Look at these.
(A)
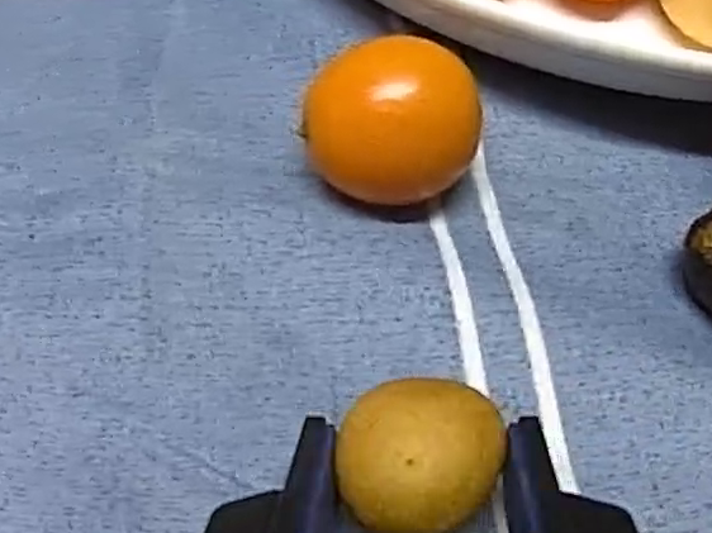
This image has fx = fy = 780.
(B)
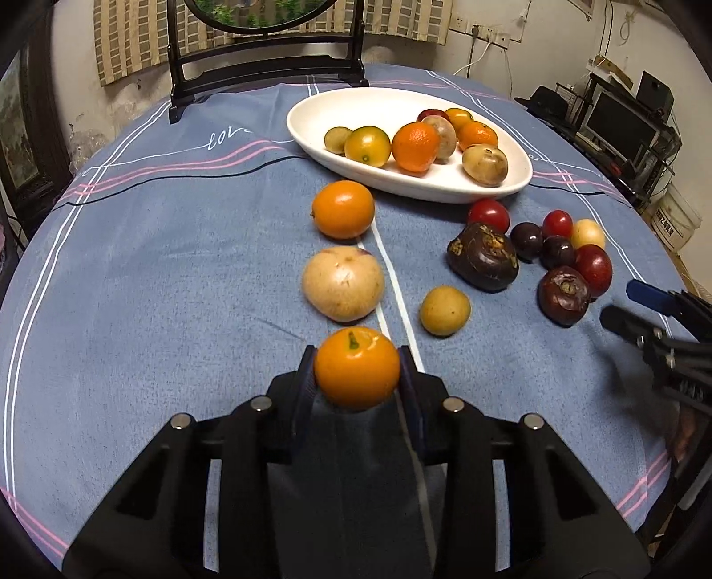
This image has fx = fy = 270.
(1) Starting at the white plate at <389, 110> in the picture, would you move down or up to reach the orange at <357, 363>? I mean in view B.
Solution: down
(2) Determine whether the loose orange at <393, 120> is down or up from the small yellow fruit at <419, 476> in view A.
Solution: up
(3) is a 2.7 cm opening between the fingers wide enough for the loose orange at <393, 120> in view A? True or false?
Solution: false
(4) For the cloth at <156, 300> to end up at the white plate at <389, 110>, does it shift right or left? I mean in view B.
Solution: right
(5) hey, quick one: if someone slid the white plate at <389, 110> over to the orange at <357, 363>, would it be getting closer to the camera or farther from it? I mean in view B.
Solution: closer
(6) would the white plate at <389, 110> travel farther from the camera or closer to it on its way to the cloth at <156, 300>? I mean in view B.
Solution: closer
